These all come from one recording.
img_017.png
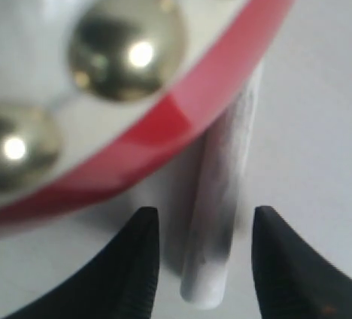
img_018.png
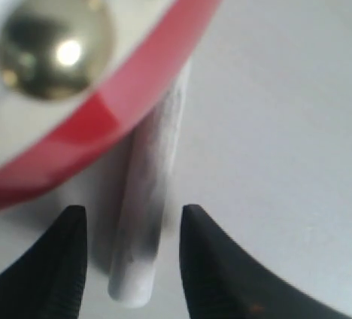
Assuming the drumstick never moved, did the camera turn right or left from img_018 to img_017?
left
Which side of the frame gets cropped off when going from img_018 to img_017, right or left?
right
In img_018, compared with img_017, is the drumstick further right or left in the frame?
left
